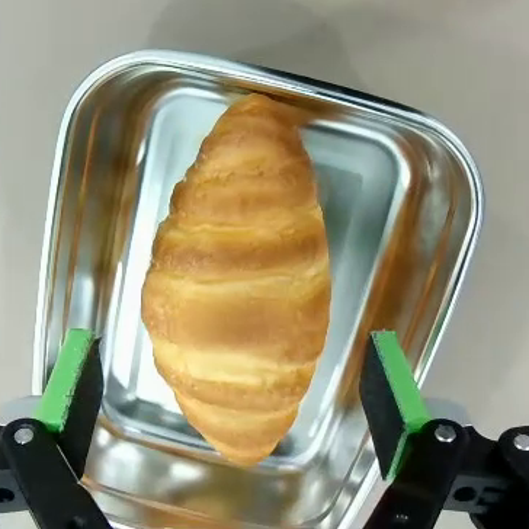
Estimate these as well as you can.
A string stretched from the open steel container @ (67, 271) to the golden croissant @ (237, 271) would measure 0.059 m.
The distance from the camera to the golden croissant @ (237, 271) comes out to 0.166 m.
The estimated width of the golden croissant @ (237, 271) is 0.064 m.
Looking through the camera, the shared croissant tin @ (432, 212) is about 0.171 m away.
